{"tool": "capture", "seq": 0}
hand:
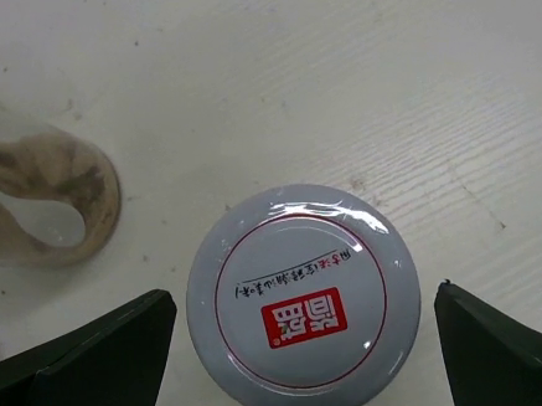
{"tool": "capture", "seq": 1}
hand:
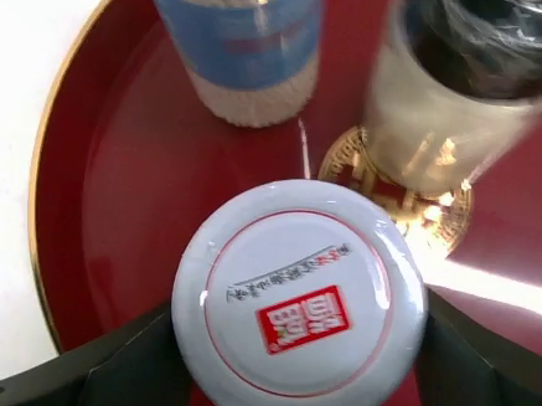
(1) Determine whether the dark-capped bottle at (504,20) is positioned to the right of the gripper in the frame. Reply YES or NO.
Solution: YES
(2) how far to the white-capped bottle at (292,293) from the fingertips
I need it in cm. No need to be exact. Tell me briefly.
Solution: My estimate: 4 centimeters.
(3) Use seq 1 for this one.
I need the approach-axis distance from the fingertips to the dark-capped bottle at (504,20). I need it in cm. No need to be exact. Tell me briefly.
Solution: 3 centimeters in the pointing direction.
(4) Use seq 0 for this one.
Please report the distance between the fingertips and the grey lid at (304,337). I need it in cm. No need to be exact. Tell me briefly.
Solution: Something like 3 centimeters.
